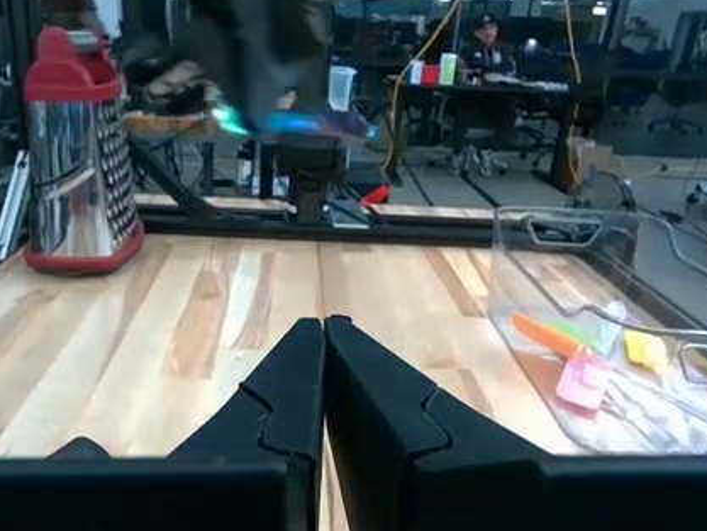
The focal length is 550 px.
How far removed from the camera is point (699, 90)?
4344mm

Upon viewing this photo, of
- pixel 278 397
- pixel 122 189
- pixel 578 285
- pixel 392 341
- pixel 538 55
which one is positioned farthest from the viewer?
pixel 538 55

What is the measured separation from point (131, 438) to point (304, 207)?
0.441 m

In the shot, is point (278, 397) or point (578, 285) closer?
point (278, 397)

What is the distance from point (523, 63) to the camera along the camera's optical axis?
13.594ft

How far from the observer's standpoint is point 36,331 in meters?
0.470

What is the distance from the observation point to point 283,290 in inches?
23.63

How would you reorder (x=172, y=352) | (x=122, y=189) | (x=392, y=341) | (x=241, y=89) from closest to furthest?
(x=241, y=89) → (x=172, y=352) → (x=392, y=341) → (x=122, y=189)

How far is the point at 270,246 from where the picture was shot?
715 mm

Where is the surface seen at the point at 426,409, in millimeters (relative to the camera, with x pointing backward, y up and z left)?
(-71, -18, -9)

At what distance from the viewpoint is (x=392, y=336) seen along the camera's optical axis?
0.533 metres

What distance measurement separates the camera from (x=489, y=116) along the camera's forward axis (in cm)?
426.9

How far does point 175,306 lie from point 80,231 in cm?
14.2

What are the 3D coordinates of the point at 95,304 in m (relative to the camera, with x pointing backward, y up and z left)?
(-0.528, -0.039, 0.258)

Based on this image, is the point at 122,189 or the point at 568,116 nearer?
the point at 122,189

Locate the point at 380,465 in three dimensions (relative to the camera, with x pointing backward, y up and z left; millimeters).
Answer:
(-70, -25, -3)

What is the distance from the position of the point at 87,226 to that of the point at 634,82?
4.572 m

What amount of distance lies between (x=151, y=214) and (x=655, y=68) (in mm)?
4490

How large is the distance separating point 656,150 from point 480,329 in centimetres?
461.2

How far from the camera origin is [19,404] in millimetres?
380

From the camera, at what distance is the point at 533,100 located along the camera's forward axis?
4.249 metres

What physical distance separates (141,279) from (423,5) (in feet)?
12.694
